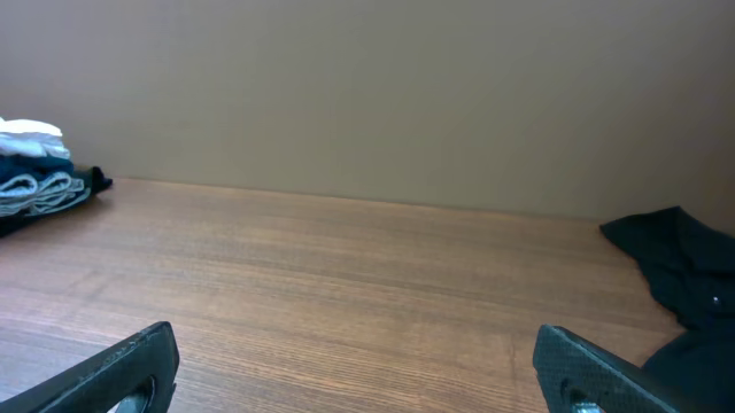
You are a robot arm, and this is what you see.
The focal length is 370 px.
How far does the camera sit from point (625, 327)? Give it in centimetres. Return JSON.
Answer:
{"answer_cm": 37.1}
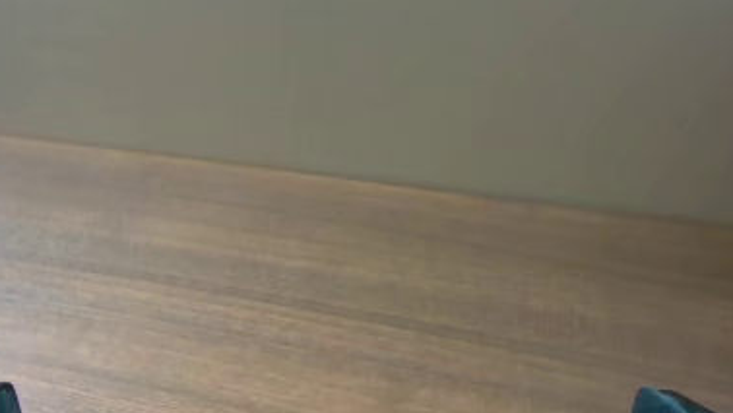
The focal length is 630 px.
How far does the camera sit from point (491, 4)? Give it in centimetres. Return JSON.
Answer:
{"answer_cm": 54.6}
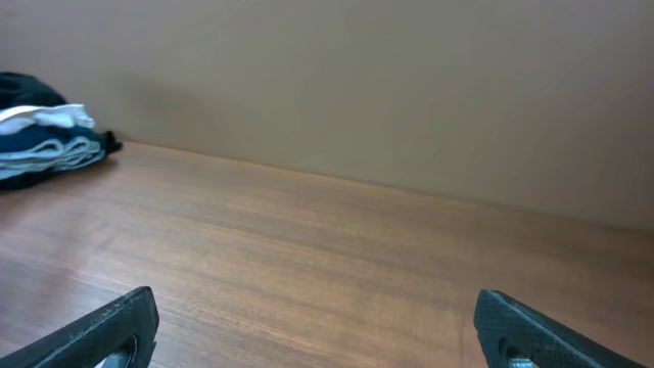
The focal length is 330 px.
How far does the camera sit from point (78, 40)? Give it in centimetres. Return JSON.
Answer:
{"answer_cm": 68.4}
